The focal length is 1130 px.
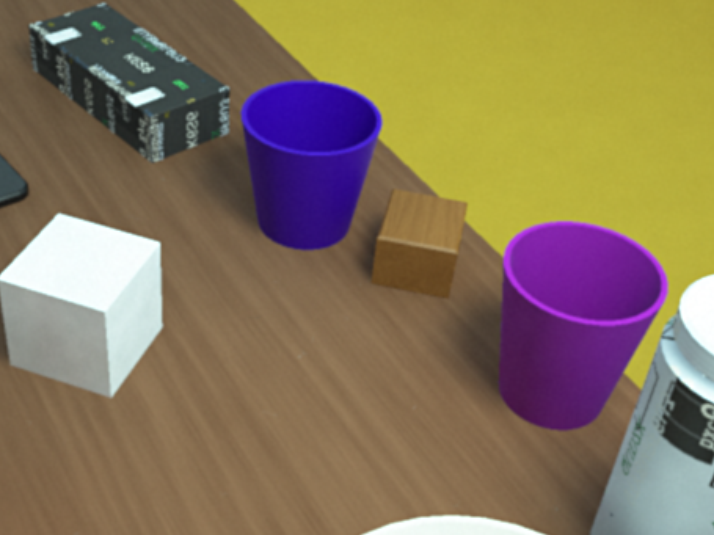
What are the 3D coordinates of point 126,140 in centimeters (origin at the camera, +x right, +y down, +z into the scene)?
(-15.5, -8.6, 75.6)

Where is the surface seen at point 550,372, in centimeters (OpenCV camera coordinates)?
(9.5, 5.2, 55.6)

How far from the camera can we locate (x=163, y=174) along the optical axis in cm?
73.4

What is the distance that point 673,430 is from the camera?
0.441 meters

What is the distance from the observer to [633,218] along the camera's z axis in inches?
88.92

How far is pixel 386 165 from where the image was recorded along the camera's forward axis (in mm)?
765

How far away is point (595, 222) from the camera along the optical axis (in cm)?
223.9

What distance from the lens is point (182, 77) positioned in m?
0.760

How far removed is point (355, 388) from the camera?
59.7 cm

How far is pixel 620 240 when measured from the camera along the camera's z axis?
1.906ft

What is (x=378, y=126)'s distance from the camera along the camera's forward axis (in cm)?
65.7
